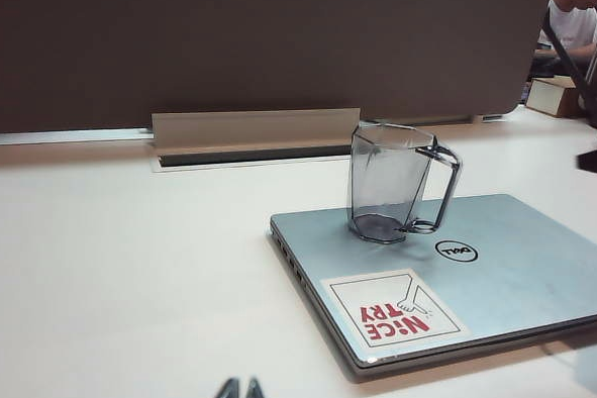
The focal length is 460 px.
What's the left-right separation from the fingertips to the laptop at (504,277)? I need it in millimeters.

right by 206

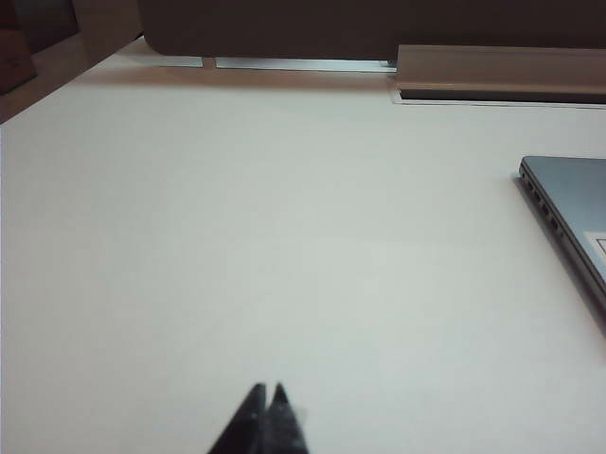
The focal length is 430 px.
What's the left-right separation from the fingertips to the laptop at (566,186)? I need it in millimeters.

right by 236

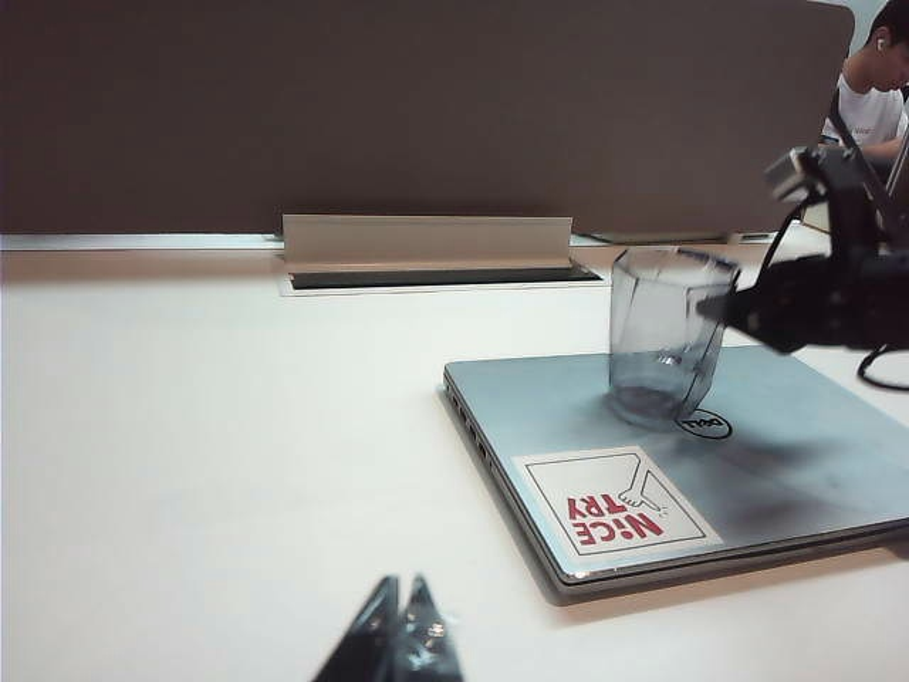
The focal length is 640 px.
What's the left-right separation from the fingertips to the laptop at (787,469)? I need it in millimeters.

right by 215

